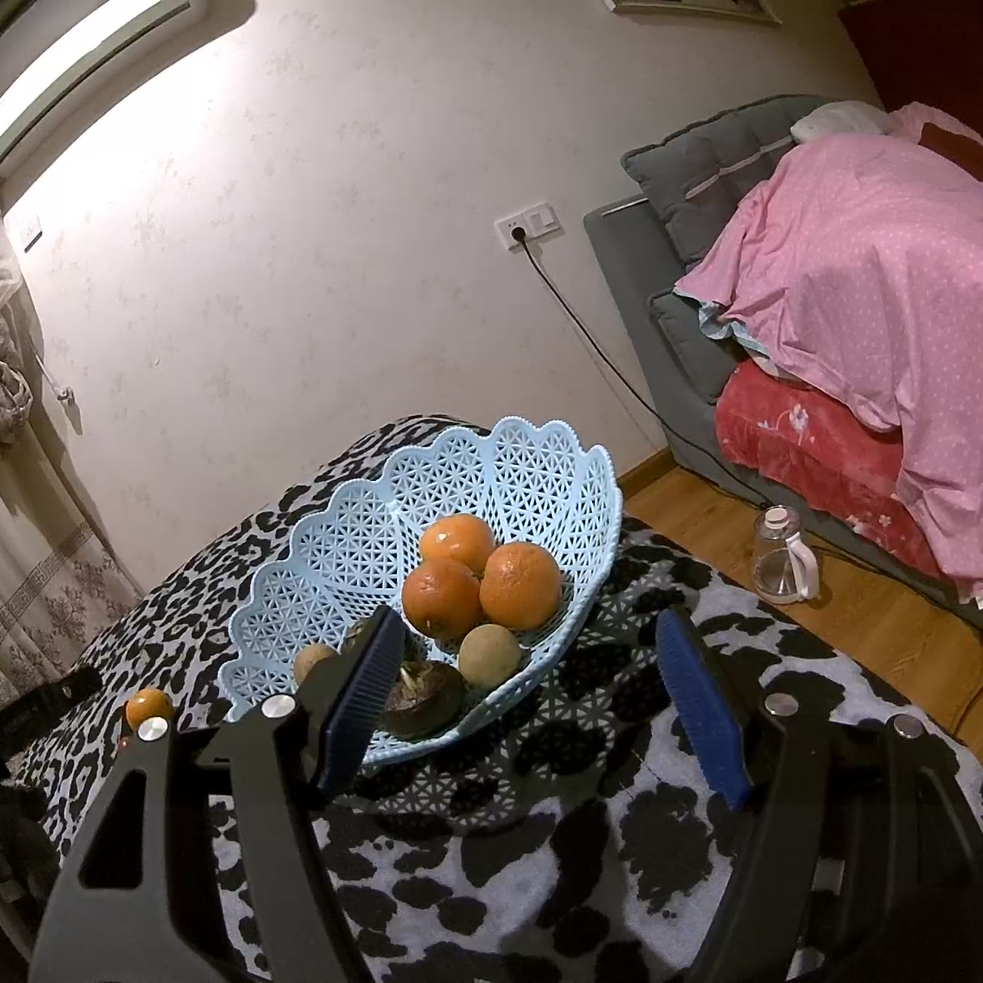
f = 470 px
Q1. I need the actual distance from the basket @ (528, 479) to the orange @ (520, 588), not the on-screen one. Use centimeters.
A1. They're about 8.6 centimeters apart.

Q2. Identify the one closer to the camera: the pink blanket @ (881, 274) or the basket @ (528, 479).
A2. The basket is nearer.

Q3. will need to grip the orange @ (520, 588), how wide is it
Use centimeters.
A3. 3.5 centimeters, roughly.

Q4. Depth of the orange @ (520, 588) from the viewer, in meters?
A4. Roughly 0.192 meters from the viewpoint.

